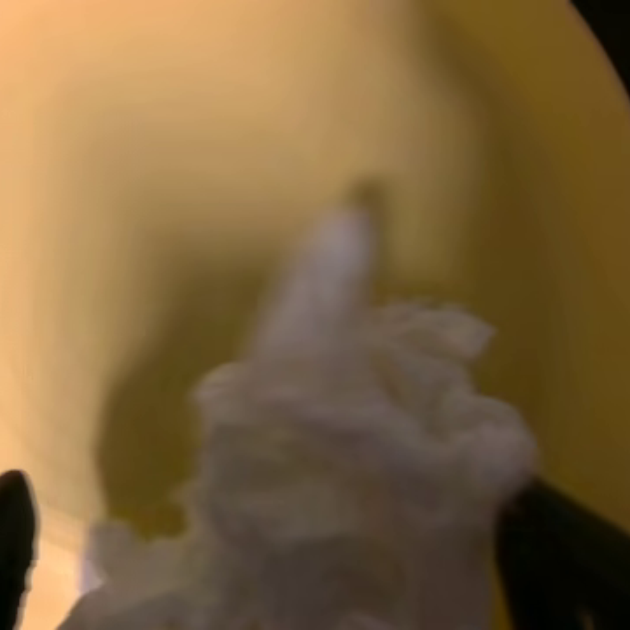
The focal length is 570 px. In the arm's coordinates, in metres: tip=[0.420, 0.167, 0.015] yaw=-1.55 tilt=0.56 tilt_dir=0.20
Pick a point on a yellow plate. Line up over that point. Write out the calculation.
Yellow plate: at (18, 181)
Going straight down, the gripper lands at: (256, 510)
Error right in the image ~ -0.053 m
Error up in the image ~ 0.066 m
Image right, in the arm's axes = (cos(yaw), sin(yaw)) = (cos(-1.55), sin(-1.55)) = (0.021, -1.000)
Image up, in the arm's axes = (-sin(yaw), cos(yaw)) = (1.000, 0.021)
Move = error right * image right + error up * image up = -0.053 * (0.021, -1.000) + 0.066 * (1.000, 0.021) = (0.065, 0.054) m
Goal = tip + move = (0.420, 0.167) + (0.065, 0.054) = (0.485, 0.221) m
Distance to move = sqrt(0.065**2 + 0.054**2) = 0.085 m
Lined up before the move (within 0.02 m)? 0.085 >= 0.02, so no
